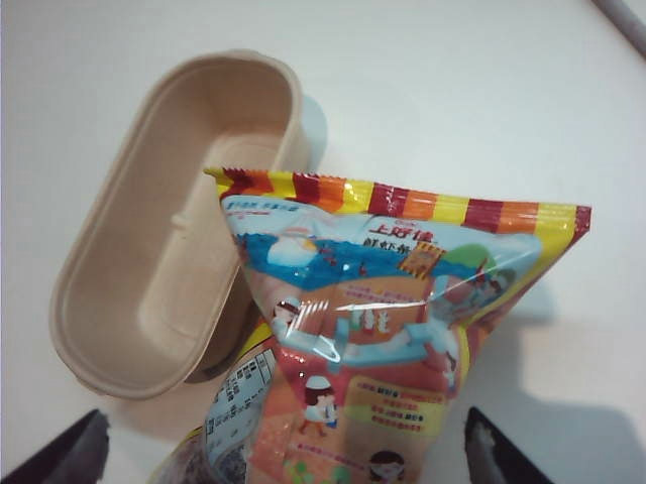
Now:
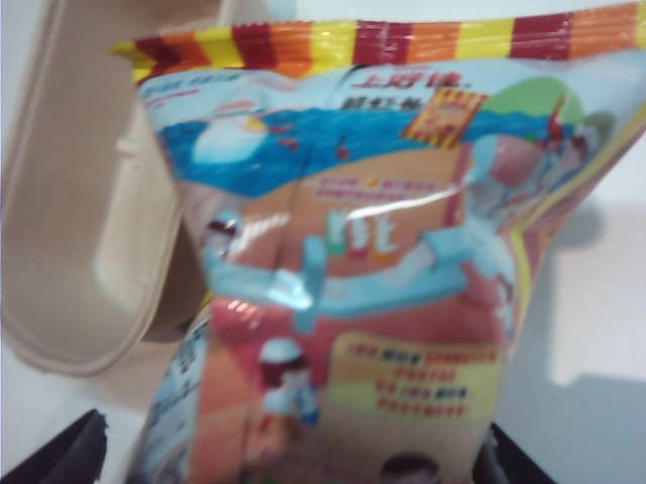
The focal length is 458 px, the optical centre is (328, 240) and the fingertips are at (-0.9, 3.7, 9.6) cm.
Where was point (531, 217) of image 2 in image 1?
[470, 320]
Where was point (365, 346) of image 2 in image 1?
[367, 384]
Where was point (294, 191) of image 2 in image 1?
[332, 290]
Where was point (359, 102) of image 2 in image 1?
[374, 242]
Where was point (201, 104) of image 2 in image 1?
[271, 223]
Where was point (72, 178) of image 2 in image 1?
[134, 241]
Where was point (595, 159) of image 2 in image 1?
[507, 292]
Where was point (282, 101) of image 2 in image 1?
[326, 232]
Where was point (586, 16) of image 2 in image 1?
[510, 206]
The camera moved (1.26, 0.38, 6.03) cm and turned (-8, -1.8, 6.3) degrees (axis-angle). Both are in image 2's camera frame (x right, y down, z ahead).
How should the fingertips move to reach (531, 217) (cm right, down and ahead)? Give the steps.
Match in image 1: (470, 320)
Lens distortion: small
Without the rotation = (470, 320) rotated by (8, 1.8, -6.3) degrees = (489, 239)
Parallax in x = 489 − 531 = -42 px
Pixels from centre = 489 − 328 = 161 px
Depth = (focal length × move right − pixels from centre × move ahead) / parallax = (458 × 1.26 − 161 × 6.03) / (-42) = (577.08 − 970.83) / (-42) = -393.75 / (-42) = 9.4 cm
Right of the camera = (x − centre x) × depth / focal length = (531 − 328) × 9.4 / 458 = 4.2 cm
Down from the camera = (y − centre y) × depth / focal length = (217 − 240) × 9.4 / 458 = -0.5 cm
From the fingertips = (right, down, depth) − fingertips = (4.2, -0.5, 9.4) − (-0.9, 3.7, 9.6) = (5.1, -4.2, -0.2) cm
Would closing now pinch that exact spot? no
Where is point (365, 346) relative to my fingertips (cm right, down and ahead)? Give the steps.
Match in image 1: (367, 384)
Lens distortion: small
Without the rotation = (367, 384) rotated by (8, 1.8, -6.3) degrees = (392, 311)
Parallax in y = 311 − 346 = -35 px
Pixels from centre = 311 − 240 = 71 px
Depth = (focal length × move down − pixels from centre × move ahead) / parallax = (458 × 0.38 − 71 × 6.03) / (-35) = (174.04 − 428.13) / (-35) = -254.09 / (-35) = 7.3 cm
Right of the camera = (x − centre x) × depth / focal length = (365 − 328) × 7.3 / 458 = 0.6 cm
Down from the camera = (y − centre y) × depth / focal length = (346 − 240) × 7.3 / 458 = 1.7 cm
From the fingertips = (right, down, depth) − fingertips = (0.6, 1.7, 7.3) − (-0.9, 3.7, 9.6) = (1.5, -2.0, -2.3) cm
Would closing now pinch that exact spot? no
